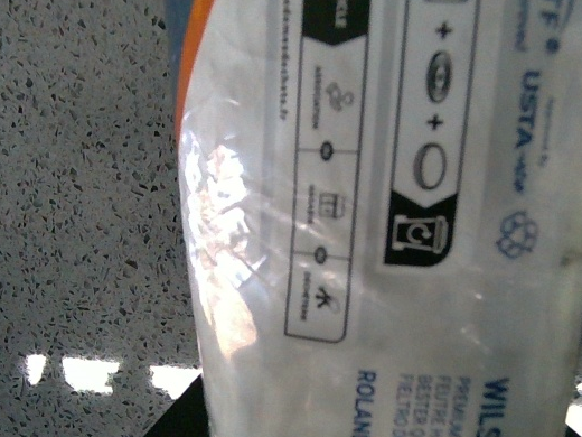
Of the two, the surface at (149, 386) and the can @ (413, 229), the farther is the surface at (149, 386).
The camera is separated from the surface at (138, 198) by 140mm.
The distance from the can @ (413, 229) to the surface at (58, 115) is 130mm.
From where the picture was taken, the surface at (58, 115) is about 143mm away.
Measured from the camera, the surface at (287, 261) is 57mm away.
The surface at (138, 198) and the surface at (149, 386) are 64mm apart.
